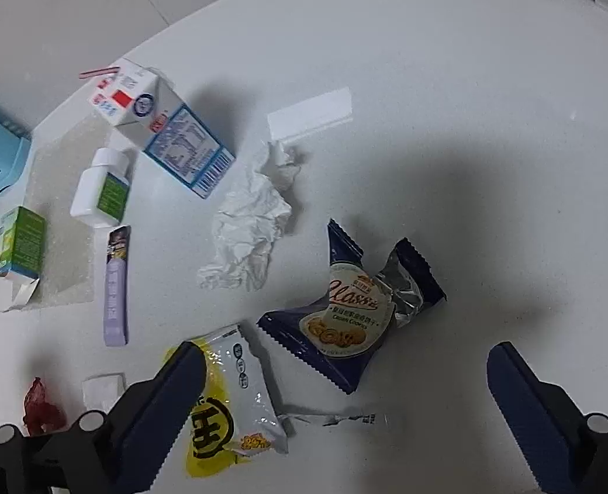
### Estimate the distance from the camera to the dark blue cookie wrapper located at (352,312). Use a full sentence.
The dark blue cookie wrapper located at (352,312) has a depth from the camera of 177 millimetres.

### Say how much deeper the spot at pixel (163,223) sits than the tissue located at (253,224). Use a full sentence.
Depth-wise, the spot at pixel (163,223) exceeds the tissue located at (253,224) by 71 millimetres.

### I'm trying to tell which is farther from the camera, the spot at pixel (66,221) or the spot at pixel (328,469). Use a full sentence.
Out of the spot at pixel (66,221) and the spot at pixel (328,469), the one further from the camera is the spot at pixel (66,221).

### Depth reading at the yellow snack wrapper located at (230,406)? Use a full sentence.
The yellow snack wrapper located at (230,406) is at a depth of 210 millimetres.

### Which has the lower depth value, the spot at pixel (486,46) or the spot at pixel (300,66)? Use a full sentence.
Comparing the spot at pixel (486,46) with the spot at pixel (300,66), the nearer to the camera is the spot at pixel (486,46).

